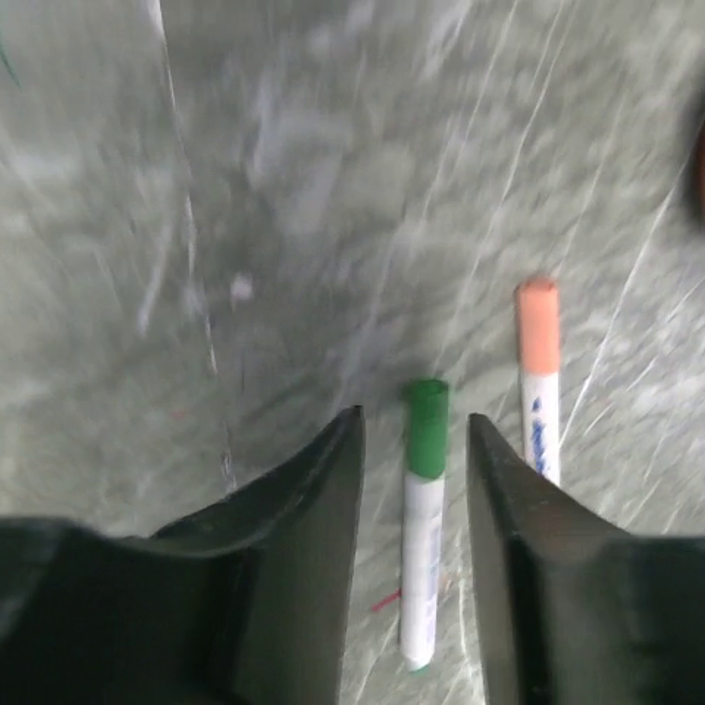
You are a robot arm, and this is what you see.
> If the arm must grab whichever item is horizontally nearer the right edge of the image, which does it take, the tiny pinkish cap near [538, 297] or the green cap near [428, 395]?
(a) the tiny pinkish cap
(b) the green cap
a
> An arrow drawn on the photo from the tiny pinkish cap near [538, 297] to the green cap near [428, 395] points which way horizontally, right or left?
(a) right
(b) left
b
